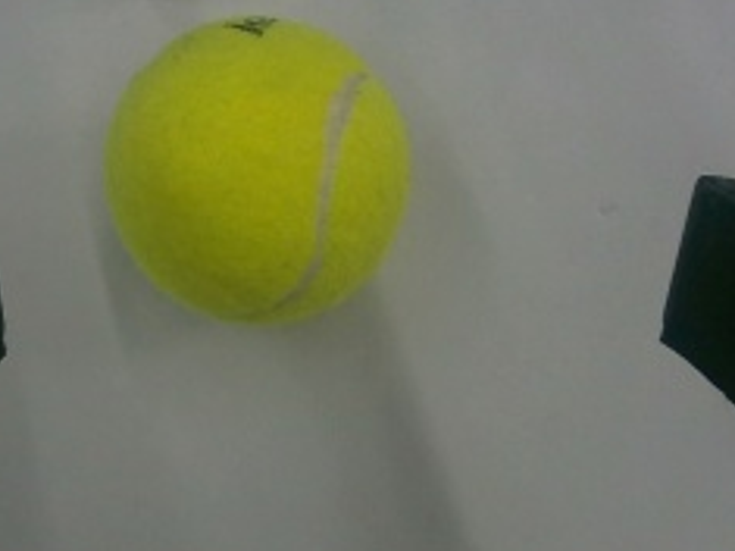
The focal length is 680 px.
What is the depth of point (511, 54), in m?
0.201
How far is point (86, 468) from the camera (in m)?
0.164
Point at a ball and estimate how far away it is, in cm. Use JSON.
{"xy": [258, 170], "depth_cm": 12.1}
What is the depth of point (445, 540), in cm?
16.3
